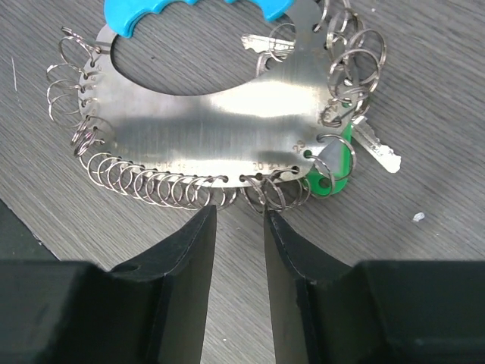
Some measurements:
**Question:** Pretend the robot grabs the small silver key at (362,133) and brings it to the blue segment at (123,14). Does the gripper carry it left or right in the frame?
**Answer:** left

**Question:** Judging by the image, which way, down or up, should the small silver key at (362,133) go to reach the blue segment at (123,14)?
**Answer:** up

